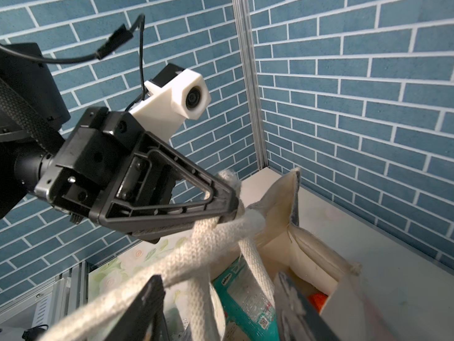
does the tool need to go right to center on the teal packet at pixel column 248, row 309 Yes.
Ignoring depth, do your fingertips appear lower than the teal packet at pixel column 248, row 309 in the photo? No.
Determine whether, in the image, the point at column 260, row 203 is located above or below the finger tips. Above.
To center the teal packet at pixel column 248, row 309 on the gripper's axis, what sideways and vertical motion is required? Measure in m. right: 0.055, down: 0.253
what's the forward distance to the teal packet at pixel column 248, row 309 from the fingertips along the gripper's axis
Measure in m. 0.137
